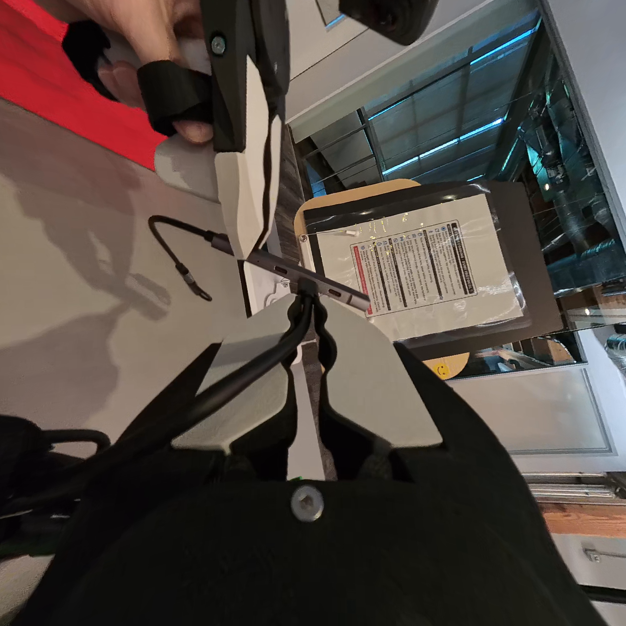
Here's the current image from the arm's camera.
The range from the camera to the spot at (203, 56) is 5 in.
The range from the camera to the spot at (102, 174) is 12 in.
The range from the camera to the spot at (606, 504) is 81 in.
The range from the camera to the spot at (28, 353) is 9 in.
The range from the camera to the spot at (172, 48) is 5 in.
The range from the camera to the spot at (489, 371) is 138 in.
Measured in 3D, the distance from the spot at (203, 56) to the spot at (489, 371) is 165 in.
